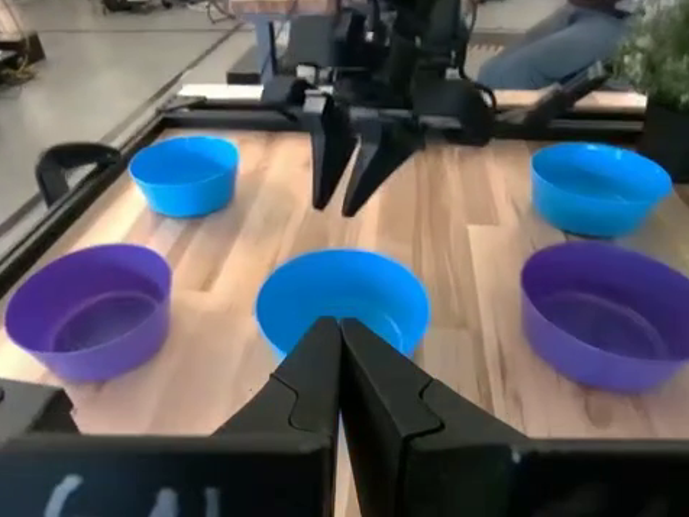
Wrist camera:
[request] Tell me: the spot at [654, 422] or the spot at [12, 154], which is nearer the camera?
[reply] The spot at [654, 422].
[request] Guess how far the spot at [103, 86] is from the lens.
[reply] 3.599 metres.
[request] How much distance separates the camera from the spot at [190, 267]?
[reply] 0.431 metres.
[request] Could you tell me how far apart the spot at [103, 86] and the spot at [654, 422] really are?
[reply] 4.194 metres.
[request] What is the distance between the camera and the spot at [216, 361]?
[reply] 0.345 metres.
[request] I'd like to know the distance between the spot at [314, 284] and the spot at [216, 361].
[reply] 0.097 metres.
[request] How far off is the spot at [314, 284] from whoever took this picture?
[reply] 0.378 metres.
